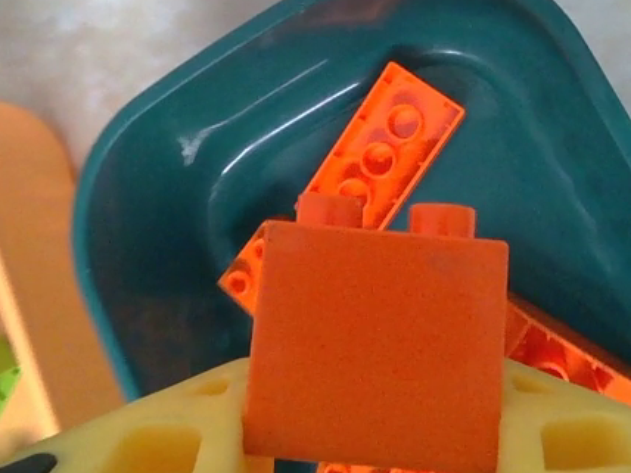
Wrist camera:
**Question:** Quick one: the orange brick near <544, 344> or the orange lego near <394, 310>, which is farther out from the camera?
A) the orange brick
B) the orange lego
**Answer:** A

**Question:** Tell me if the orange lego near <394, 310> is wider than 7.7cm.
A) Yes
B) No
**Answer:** B

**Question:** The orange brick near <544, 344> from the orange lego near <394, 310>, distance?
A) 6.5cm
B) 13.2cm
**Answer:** B

